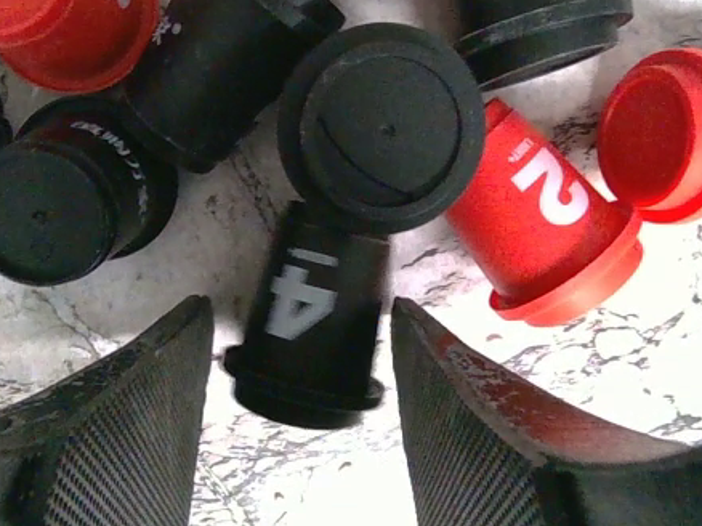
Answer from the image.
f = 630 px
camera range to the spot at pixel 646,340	169 millimetres
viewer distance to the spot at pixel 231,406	159 millimetres
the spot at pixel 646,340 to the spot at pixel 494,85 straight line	82 millimetres
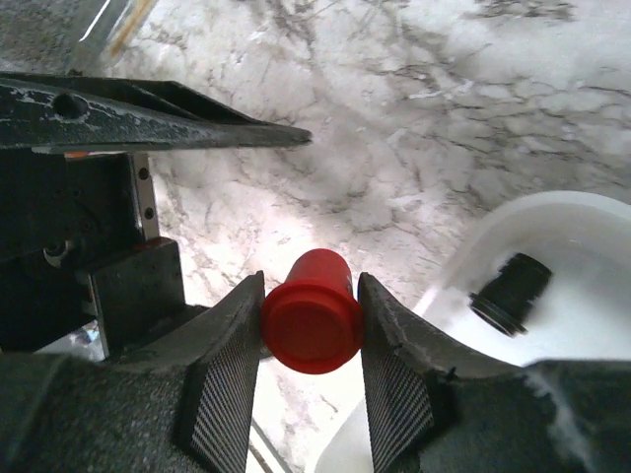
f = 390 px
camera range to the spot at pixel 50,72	570 millimetres
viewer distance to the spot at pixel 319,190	330 millimetres
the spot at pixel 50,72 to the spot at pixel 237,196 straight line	425 millimetres
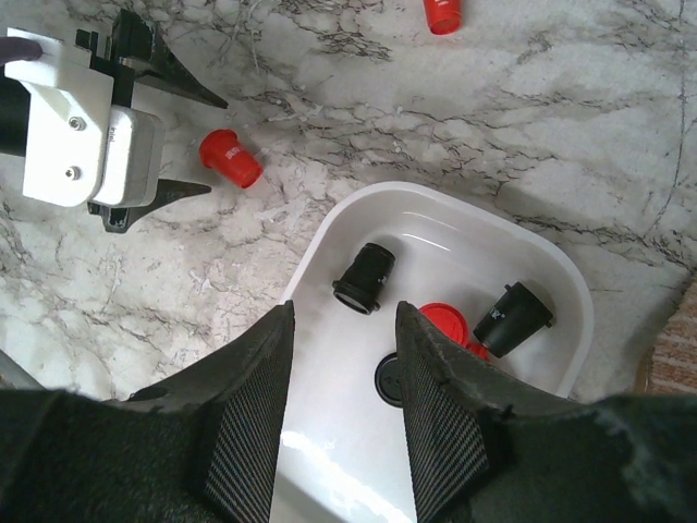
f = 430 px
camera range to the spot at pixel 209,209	354 millimetres
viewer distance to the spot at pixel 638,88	294 millimetres
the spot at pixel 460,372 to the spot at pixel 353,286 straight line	195 millimetres
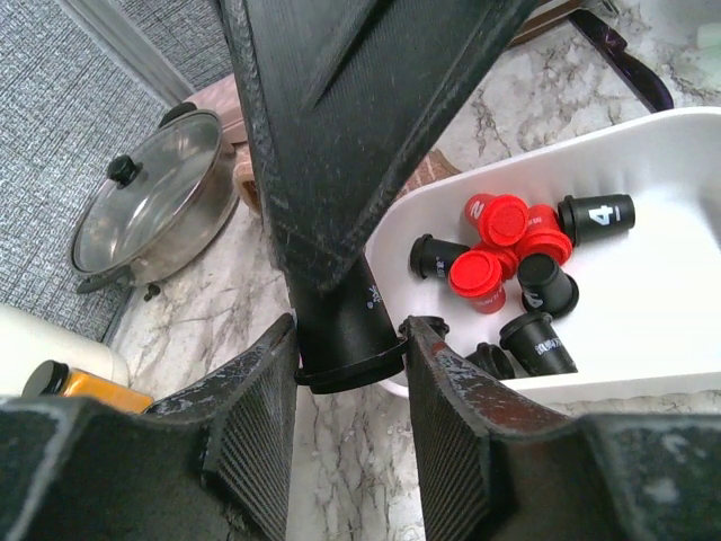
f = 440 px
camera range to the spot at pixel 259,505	86 millimetres
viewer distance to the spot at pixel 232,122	636 millimetres
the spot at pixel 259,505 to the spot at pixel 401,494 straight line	231 millimetres
